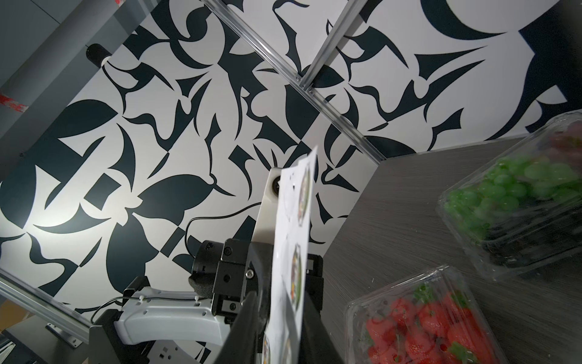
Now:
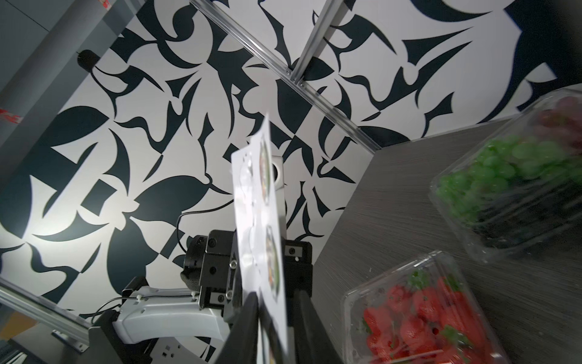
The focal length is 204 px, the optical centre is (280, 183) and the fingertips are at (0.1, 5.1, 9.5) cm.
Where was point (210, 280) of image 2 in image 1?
[223, 288]
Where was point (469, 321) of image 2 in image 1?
[478, 340]
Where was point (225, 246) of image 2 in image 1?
[240, 255]
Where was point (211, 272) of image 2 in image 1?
[225, 280]
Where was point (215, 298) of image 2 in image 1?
[227, 306]
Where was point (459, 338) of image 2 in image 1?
[468, 356]
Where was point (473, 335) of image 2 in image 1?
[482, 353]
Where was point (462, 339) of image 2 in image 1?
[471, 357]
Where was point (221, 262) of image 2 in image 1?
[235, 271]
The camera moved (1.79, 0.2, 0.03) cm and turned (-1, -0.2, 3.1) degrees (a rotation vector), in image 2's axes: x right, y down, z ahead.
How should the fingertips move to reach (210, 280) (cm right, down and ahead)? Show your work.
In image 1: (223, 288)
Lens distortion: small
With the camera's turn undone = (223, 288) rotated by (1, 0.2, -3.1) degrees = (230, 286)
Disparity in x = 230 - 210 = 20 px
Pixels from centre = 230 - 280 = -50 px
Depth = (focal length · move right - pixels from centre · move ahead) / disparity = (204 · 1.79 - (-50) · 0.03) / 20 = (365.16 - (-1.5)) / 20 = 366.66 / 20 = 18.3 cm
Right of the camera ≈ -6.3 cm
Down from the camera ≈ 8.1 cm
Offset = (right, down, depth) - fingertips = (-6.3, 8.1, 18.3) - (0.1, 5.1, 9.5) = (-6.4, 3.0, 8.8) cm
Between the fingers? no
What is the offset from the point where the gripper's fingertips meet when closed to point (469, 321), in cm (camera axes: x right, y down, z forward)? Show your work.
In image 1: (478, 340)
Lens distortion: small
With the camera's turn undone = (478, 340) rotated by (1, 0.2, -3.1) degrees = (485, 324)
Disparity in x = 485 - 469 = 16 px
Pixels from centre = 485 - 280 = 205 px
Depth = (focal length · move right - pixels from centre · move ahead) / disparity = (204 · 1.79 - 205 · 0.03) / 16 = (365.16 - 6.15) / 16 = 359.01 / 16 = 22.4 cm
Right of the camera ≈ 21.0 cm
Down from the camera ≈ 14.2 cm
Offset = (right, down, depth) - fingertips = (21.0, 14.2, 22.4) - (0.1, 5.1, 9.5) = (20.9, 9.1, 12.9) cm
Between the fingers? no
